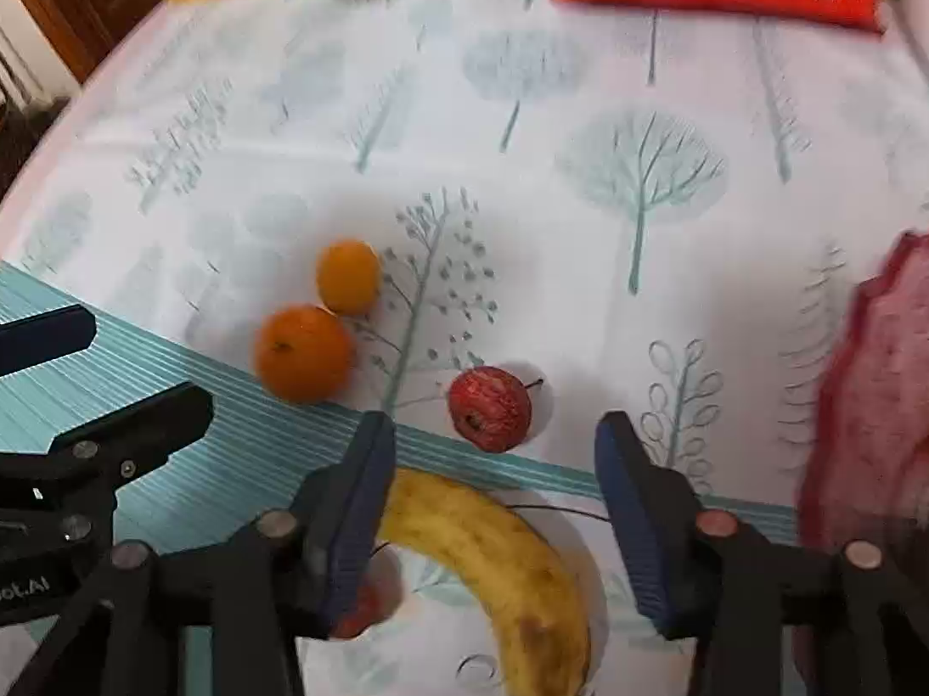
(1) Taking the top-left corner as the origin, which would have the minimum y pixel coordinate, the red apple or the banana?
Solution: The red apple.
(2) If you scatter-plot the objects' pixel coordinates on matplotlib's default y-up axes without inverting them, which of the red apple or the banana is plotted lower?
Solution: The red apple.
